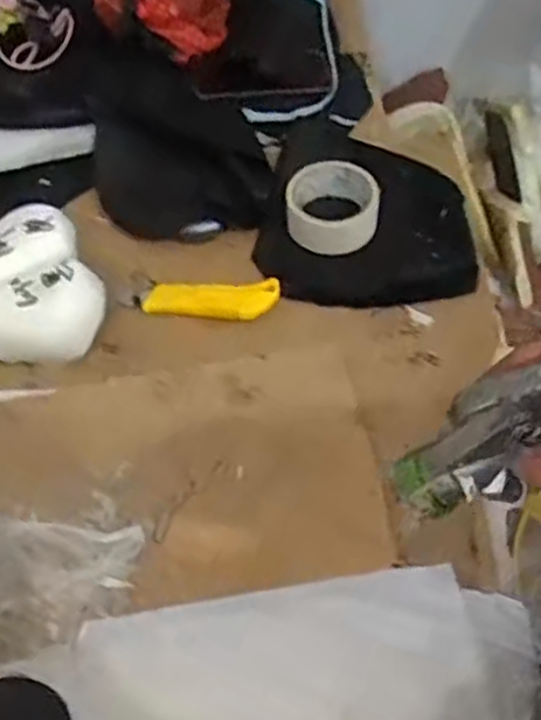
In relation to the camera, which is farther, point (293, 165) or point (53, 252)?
point (293, 165)

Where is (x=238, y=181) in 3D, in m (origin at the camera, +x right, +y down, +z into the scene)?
(-0.032, -0.180, 0.799)

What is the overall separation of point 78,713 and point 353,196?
1.804 feet

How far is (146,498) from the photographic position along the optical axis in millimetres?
658

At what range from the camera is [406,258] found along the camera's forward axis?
795 mm

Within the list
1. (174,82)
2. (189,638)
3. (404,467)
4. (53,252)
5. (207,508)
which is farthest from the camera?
(174,82)

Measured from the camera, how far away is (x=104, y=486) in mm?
662

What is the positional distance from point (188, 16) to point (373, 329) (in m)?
0.404

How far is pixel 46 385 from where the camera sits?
2.433 ft

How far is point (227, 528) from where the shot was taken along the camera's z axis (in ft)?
2.141

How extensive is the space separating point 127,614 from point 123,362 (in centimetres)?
23.9

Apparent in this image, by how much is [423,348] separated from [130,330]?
281 millimetres

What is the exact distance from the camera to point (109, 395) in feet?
2.291

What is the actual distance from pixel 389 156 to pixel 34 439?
468mm

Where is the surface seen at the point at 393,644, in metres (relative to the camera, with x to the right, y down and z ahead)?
(0.093, 0.216, 0.594)

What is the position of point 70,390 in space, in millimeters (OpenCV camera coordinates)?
(-183, 28, 714)

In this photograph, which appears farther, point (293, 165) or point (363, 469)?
point (293, 165)

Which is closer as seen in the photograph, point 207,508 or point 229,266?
point 207,508

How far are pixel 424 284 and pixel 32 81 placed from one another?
1.676ft

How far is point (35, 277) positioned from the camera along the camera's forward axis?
2.307 ft

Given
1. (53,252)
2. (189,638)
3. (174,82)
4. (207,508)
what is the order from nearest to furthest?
(189,638) < (207,508) < (53,252) < (174,82)

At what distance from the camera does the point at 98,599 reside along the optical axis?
2.036 ft

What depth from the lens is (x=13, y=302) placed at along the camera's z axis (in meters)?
0.698
